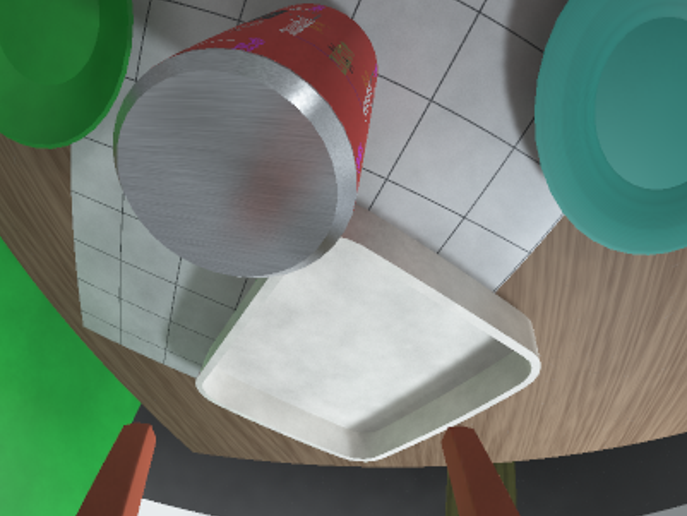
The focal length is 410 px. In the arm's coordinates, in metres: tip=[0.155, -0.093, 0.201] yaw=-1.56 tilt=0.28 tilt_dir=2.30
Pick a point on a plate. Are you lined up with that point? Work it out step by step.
Plate: at (658, 98)
Going straight down, the gripper lands at: (360, 160)
Error right in the image ≈ 0.155 m
Error up in the image ≈ 0.074 m
Image right, in the arm's axes = (cos(yaw), sin(yaw)) = (cos(-1.56), sin(-1.56)) = (0.011, -1.000)
Image up, in the arm's axes = (-sin(yaw), cos(yaw)) = (1.000, 0.011)
Move = error right * image right + error up * image up = 0.155 * (0.011, -1.000) + 0.074 * (1.000, 0.011) = (0.076, -0.154) m
New position = tip + move = (0.155, -0.093) + (0.076, -0.154) = (0.231, -0.247) m
Length of the move = sqrt(0.076^2 + (-0.154)^2) = 0.172 m
Lined up (within 0.02 m)? 0.172 >= 0.02, so no
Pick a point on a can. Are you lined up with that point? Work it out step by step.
Can: at (250, 141)
Going straight down, the gripper lands at: (360, 160)
Error right in the image ≈ -0.019 m
Error up in the image ≈ 0.061 m
Image right, in the arm's axes = (cos(yaw), sin(yaw)) = (cos(-1.56), sin(-1.56)) = (0.011, -1.000)
Image up, in the arm's axes = (-sin(yaw), cos(yaw)) = (1.000, 0.011)
Move = error right * image right + error up * image up = -0.019 * (0.011, -1.000) + 0.061 * (1.000, 0.011) = (0.061, 0.020) m
New position = tip + move = (0.155, -0.093) + (0.061, 0.020) = (0.216, -0.073) m
Length of the move = sqrt(0.061^2 + 0.020^2) = 0.064 m
Lined up (within 0.02 m)? 0.064 >= 0.02, so no
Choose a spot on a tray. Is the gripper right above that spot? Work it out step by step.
Tray: at (369, 347)
Going straight down, the gripper lands at: (360, 160)
Error right in the image ≈ 0.026 m
Error up in the image ≈ -0.152 m
Image right, in the arm's axes = (cos(yaw), sin(yaw)) = (cos(-1.56), sin(-1.56)) = (0.011, -1.000)
Image up, in the arm's axes = (-sin(yaw), cos(yaw)) = (1.000, 0.011)
Move = error right * image right + error up * image up = 0.026 * (0.011, -1.000) + (-0.152) * (1.000, 0.011) = (-0.152, -0.028) m
New position = tip + move = (0.155, -0.093) + (-0.152, -0.028) = (0.003, -0.121) m
Length of the move = sqrt((-0.152)^2 + (-0.028)^2) = 0.155 m
Lined up (within 0.02 m)? 0.155 >= 0.02, so no
